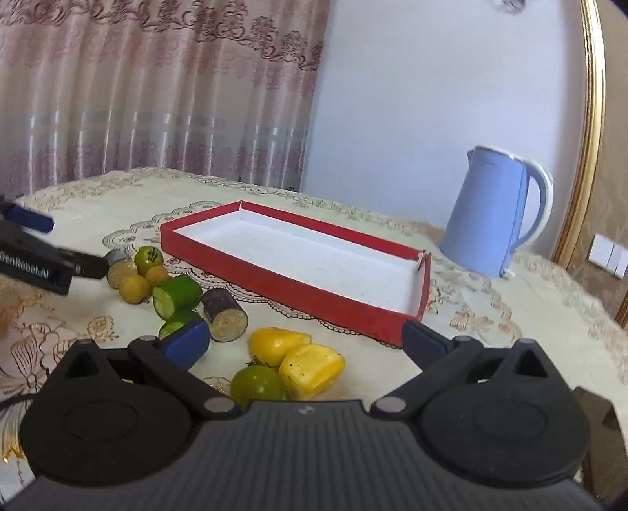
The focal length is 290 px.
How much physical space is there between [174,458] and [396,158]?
1314mm

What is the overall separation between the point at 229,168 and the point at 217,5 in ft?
2.430

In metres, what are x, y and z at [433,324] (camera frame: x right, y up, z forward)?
(0.144, -0.084, 0.297)

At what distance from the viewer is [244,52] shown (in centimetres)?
98.7

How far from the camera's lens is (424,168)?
1141mm

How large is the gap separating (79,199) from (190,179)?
32.2 cm

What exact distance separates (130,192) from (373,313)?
0.572 metres

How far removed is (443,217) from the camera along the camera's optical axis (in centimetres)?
114.2

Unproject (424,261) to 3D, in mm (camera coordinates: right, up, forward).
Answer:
(171, -19, 395)

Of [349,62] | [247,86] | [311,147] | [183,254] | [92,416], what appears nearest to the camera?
[92,416]

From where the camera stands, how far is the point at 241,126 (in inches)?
45.63

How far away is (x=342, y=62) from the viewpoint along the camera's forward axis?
4.014 feet

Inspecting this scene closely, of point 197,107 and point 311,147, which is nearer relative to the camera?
point 197,107

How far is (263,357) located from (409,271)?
277 millimetres

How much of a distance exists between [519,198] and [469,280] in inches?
7.30

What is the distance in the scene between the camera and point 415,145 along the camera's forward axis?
1136mm

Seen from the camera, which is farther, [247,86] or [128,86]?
[247,86]

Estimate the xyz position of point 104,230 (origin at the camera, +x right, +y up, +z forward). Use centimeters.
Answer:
(-30.6, 2.9, 37.1)

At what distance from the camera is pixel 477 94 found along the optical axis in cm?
89.2

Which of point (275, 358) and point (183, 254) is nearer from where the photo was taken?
point (275, 358)

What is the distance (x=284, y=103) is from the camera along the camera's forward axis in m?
1.296

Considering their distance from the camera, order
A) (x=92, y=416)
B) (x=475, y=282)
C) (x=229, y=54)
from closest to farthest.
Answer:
(x=92, y=416) → (x=475, y=282) → (x=229, y=54)

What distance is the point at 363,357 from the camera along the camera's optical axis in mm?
238
